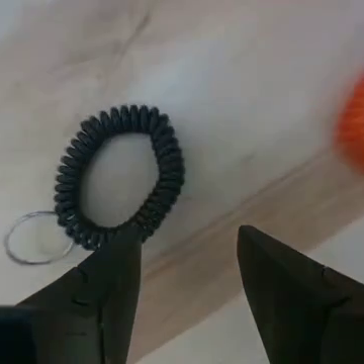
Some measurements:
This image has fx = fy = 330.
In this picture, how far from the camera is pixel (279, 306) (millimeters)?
79 millimeters

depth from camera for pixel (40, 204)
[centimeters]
12.3 centimeters

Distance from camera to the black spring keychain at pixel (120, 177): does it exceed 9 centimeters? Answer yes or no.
Yes

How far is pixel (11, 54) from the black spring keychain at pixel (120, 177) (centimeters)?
6.1 centimeters

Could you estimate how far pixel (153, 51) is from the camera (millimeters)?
116 millimeters

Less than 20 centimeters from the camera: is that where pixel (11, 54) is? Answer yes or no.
Yes

